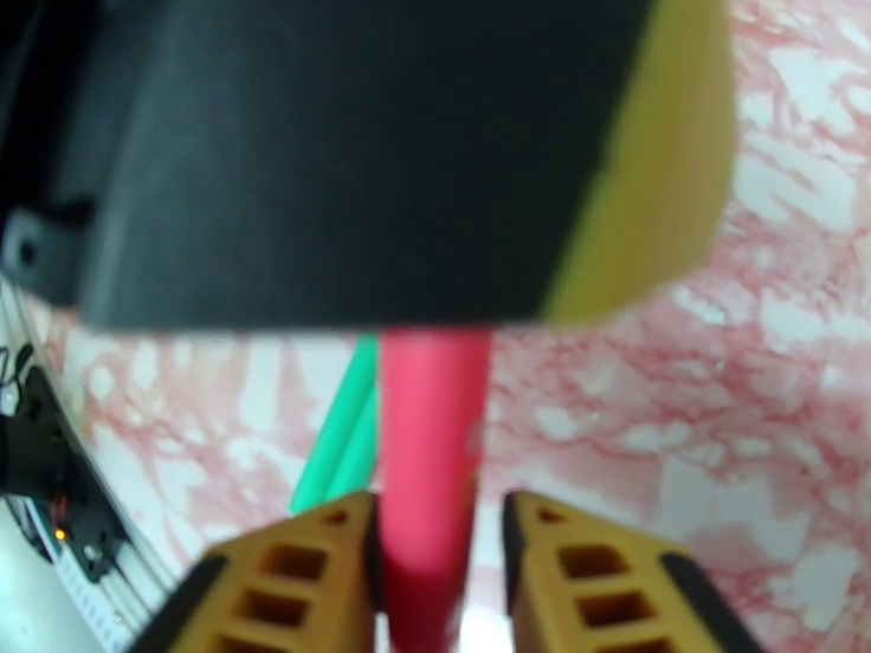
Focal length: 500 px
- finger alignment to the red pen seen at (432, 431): left: 0.4 centimetres, then up: 3.7 centimetres
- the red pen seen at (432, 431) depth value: 6.3 centimetres
